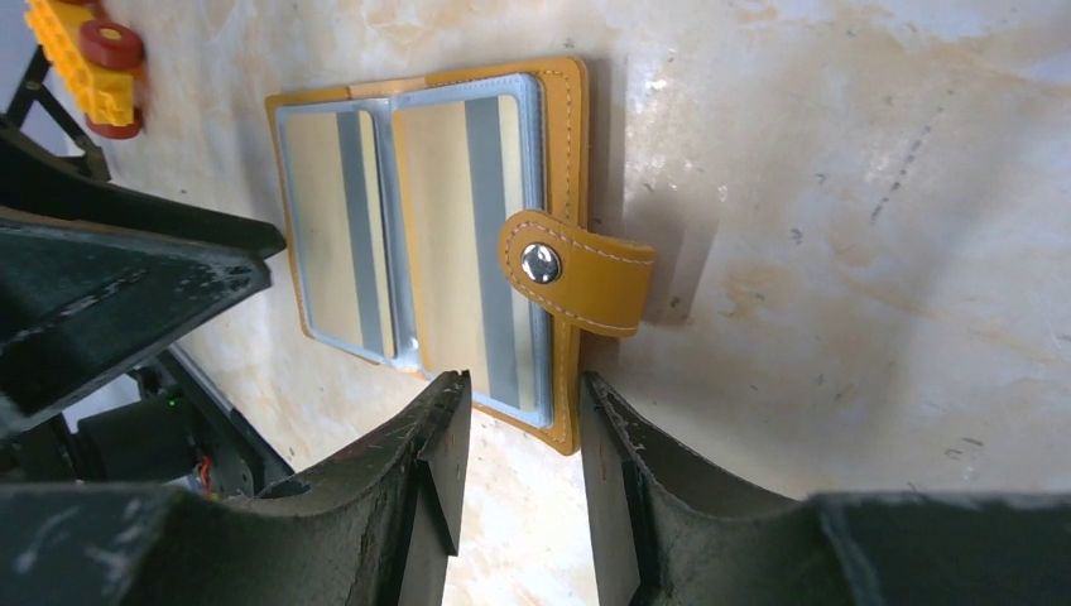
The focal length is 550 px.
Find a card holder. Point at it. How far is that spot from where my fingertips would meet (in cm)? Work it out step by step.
Where the fingertips would meet: at (521, 382), depth: about 14.9 cm
Card holder: at (433, 163), depth: about 16.0 cm
Forward = object depth - fingertip depth = 16.0 - 14.9 = 1.1 cm
Right of the fingertips: about -2.6 cm
Down from the fingertips: about -6.2 cm
Total distance = sqrt(forward^2 + right^2 + down^2) = sqrt(1.1^2 + (-2.6)^2 + (-6.2)^2) = 6.8 cm
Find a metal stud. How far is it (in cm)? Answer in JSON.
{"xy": [541, 264], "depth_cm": 12.8}
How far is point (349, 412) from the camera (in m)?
0.255
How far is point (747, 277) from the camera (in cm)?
11.9
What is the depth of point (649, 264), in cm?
12.0
